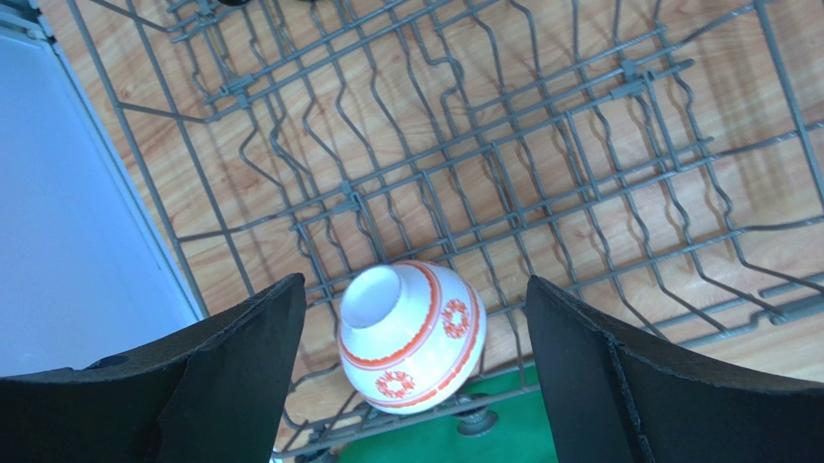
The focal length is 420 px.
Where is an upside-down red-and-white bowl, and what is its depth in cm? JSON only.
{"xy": [411, 337], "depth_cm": 25.9}
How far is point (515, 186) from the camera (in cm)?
33.2
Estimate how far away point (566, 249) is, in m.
0.331
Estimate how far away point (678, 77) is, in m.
0.297
